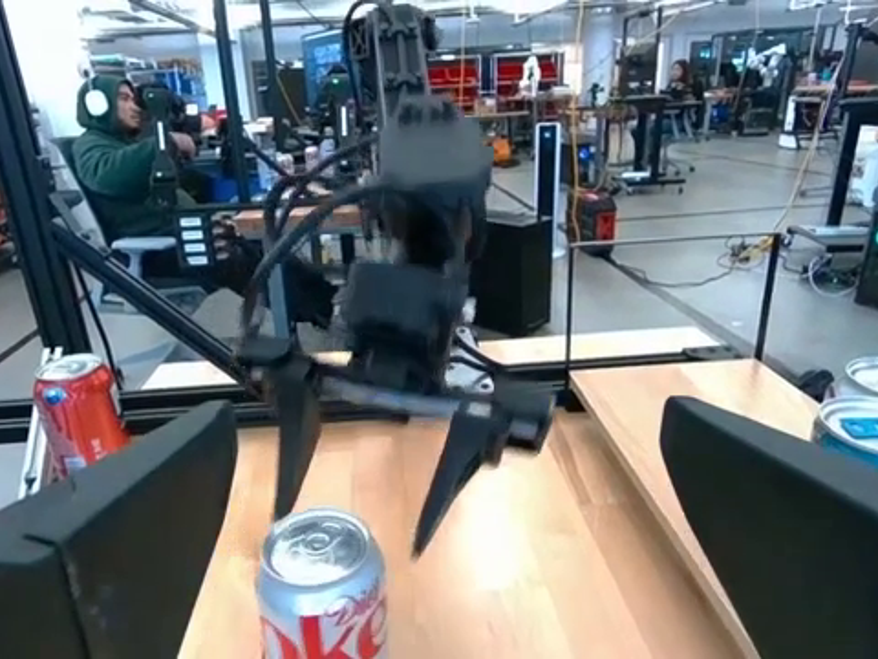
1. Operator question: is the can @ (321,583) on the right of the gripper? True or false?
False.
2. From the camera's perspective on the wrist, up or down to point at the can @ (321,583)?
Camera frame says down.
3. From the tips of the fingers, how far forward along the approach axis is the can @ (321,583)? Answer in centimeters.
The can @ (321,583) is 11.3 cm ahead.
